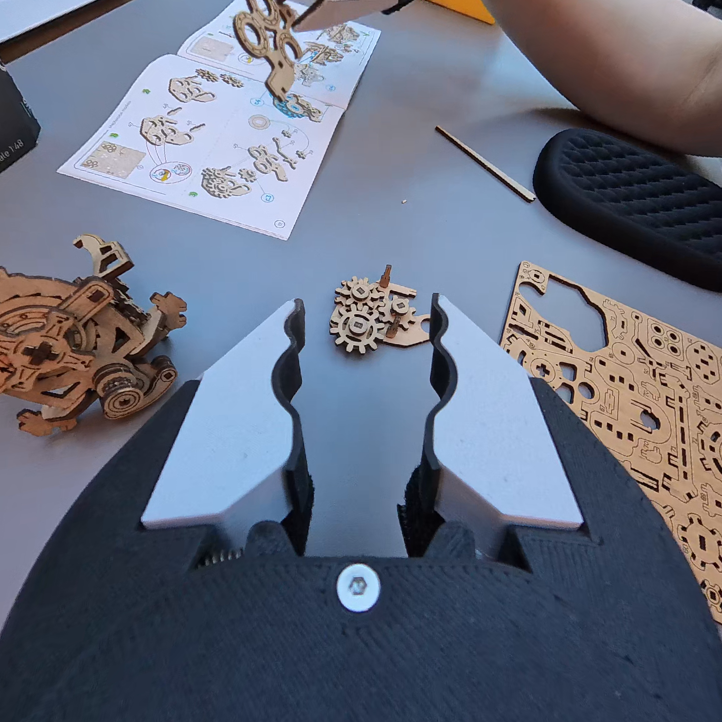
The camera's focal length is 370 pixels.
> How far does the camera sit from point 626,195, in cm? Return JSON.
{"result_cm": 27.3}
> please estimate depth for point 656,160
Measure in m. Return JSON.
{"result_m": 0.301}
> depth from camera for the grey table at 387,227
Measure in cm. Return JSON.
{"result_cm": 24.0}
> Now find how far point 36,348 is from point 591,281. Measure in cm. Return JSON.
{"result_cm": 30.3}
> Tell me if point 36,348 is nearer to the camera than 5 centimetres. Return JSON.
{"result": false}
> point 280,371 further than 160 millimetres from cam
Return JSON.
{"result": false}
